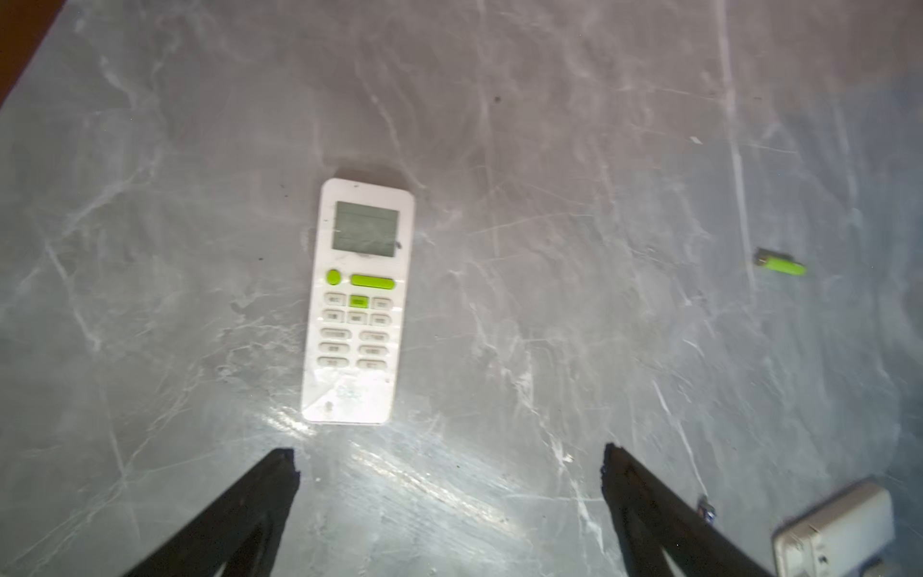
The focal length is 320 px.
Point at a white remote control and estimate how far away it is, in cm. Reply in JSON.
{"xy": [367, 213], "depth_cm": 19.6}
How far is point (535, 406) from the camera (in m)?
0.242
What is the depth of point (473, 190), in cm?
22.3
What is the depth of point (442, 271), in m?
0.223
